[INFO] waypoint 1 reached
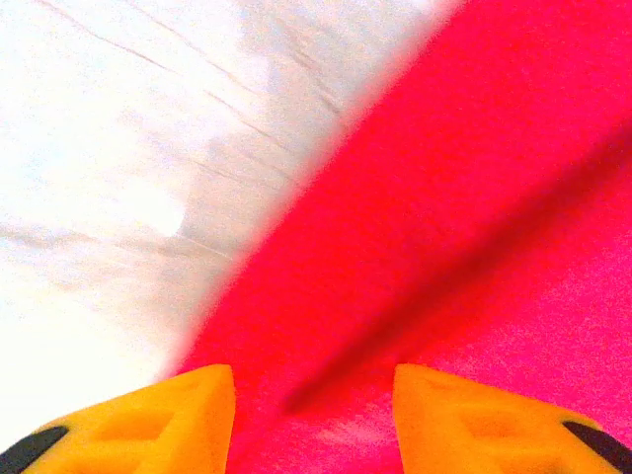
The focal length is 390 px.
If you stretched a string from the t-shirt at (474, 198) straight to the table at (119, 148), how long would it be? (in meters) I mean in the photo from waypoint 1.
0.074 m
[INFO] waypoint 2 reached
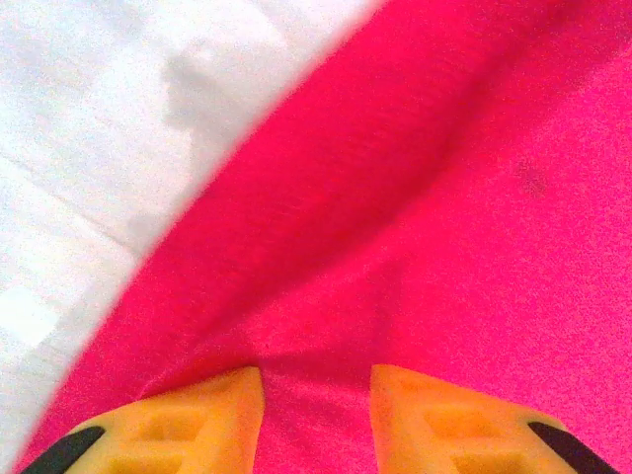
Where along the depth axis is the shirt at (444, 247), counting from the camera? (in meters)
0.087 m
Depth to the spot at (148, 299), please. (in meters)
0.081 m
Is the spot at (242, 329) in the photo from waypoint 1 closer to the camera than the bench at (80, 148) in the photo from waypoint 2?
no
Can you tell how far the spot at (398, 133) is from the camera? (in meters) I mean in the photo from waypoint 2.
0.077 m
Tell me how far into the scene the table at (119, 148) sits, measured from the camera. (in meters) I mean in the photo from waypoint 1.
0.078 m
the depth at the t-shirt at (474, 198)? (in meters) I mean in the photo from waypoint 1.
0.080 m
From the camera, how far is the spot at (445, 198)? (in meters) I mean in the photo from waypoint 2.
0.082 m
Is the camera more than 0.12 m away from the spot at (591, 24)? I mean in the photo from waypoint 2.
no
